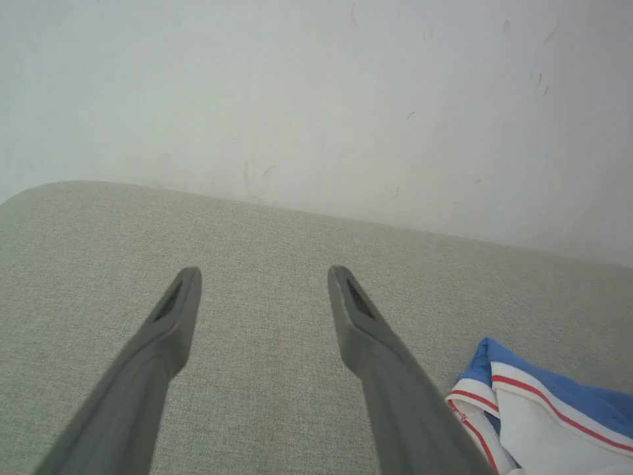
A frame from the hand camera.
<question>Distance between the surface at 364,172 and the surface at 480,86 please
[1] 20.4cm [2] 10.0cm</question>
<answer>1</answer>
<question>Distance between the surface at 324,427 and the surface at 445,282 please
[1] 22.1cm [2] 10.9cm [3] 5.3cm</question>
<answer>1</answer>
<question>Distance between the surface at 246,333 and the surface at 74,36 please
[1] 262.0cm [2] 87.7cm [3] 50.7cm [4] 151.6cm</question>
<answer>3</answer>
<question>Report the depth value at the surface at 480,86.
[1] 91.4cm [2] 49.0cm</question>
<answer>2</answer>
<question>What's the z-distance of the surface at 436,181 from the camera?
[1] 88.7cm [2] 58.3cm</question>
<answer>2</answer>
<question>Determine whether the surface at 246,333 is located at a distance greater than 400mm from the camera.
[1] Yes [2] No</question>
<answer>2</answer>
